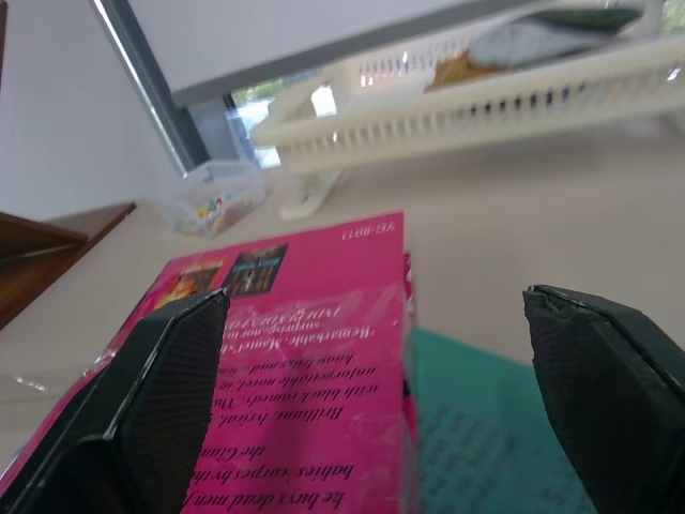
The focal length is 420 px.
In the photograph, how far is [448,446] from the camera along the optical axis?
0.434 ft

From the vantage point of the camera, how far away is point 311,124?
0.960ft

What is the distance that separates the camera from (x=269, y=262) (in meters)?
0.23

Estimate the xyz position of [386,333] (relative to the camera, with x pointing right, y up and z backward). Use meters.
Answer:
(0.018, -0.028, -0.152)

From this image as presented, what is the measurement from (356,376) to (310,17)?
616 mm

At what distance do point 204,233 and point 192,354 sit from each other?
0.36 metres

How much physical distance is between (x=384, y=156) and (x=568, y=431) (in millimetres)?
234

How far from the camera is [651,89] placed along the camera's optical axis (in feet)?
0.78

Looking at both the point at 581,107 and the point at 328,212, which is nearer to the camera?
the point at 581,107

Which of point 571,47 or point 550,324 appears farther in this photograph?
point 571,47

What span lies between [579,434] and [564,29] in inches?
12.52

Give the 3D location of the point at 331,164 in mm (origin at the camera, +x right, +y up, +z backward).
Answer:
(-4, 65, -299)

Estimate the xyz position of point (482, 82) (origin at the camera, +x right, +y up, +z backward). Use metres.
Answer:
(0.087, 0.103, -0.249)

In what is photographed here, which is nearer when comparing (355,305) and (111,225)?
(355,305)

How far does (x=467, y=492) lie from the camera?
4.64 inches

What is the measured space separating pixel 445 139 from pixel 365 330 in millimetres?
172

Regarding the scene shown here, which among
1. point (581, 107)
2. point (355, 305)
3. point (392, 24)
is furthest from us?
point (392, 24)

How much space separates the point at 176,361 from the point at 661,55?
11.32 inches

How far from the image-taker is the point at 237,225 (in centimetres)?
43.5

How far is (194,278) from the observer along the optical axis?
0.24 metres

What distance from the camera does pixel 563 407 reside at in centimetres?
8.2

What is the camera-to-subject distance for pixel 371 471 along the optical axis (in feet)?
0.35

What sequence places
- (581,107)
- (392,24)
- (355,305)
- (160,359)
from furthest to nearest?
(392,24) → (581,107) → (355,305) → (160,359)
